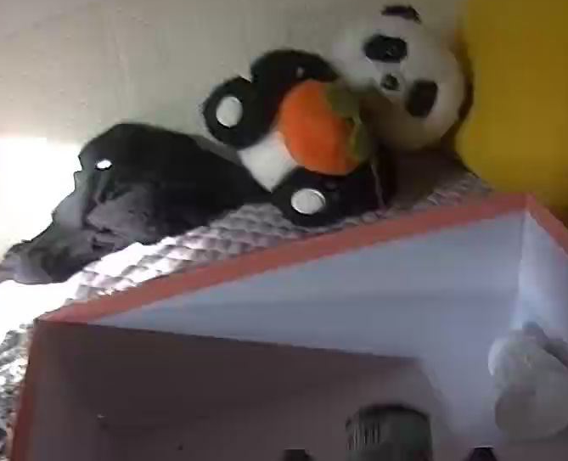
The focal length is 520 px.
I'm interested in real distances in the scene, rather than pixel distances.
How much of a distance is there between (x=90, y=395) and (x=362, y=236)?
0.681 ft

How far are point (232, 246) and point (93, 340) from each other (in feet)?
0.95

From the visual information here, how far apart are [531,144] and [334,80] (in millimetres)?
225

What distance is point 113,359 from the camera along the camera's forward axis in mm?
316

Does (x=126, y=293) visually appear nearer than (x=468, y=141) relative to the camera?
Yes

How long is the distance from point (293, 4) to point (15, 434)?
0.60 m

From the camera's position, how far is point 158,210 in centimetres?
62.1

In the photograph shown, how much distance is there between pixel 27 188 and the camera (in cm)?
69.7

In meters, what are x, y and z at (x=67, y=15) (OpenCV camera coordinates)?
(-0.291, -0.288, 0.605)

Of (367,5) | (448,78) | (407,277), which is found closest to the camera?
(407,277)

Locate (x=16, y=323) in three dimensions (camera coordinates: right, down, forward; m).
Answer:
(-0.323, 0.093, 0.559)

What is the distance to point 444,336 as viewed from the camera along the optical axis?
1.111ft

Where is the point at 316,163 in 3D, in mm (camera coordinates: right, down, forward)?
(32, -69, 536)

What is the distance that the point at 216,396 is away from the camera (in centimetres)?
34.3

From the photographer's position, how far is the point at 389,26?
22.86 inches

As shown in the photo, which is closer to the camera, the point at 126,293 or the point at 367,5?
the point at 126,293

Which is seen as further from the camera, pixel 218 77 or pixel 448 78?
pixel 218 77

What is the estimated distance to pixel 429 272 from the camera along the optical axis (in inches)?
12.24

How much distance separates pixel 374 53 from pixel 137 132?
0.33 meters

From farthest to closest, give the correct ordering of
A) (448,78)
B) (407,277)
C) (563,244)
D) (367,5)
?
(367,5)
(448,78)
(407,277)
(563,244)

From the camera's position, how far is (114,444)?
33.8 centimetres

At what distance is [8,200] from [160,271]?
31.2 centimetres

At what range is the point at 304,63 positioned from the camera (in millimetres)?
572
